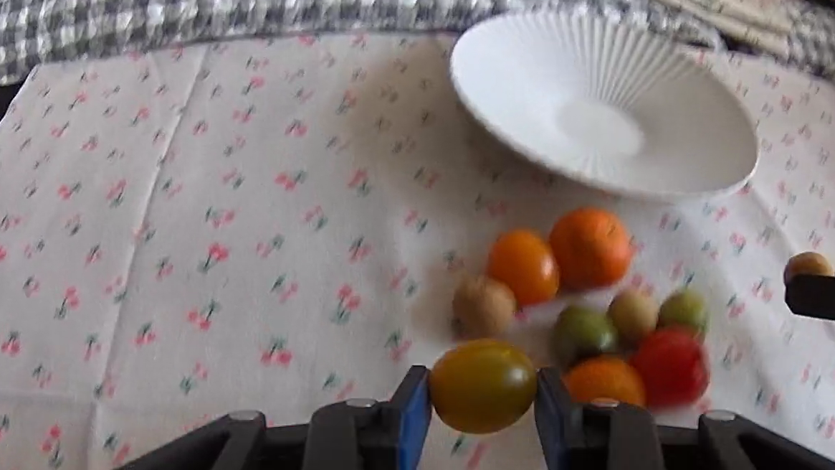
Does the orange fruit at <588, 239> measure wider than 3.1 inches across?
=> no
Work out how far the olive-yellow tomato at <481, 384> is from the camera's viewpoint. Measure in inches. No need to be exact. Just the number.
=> 5
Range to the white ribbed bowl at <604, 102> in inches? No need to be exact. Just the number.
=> 15
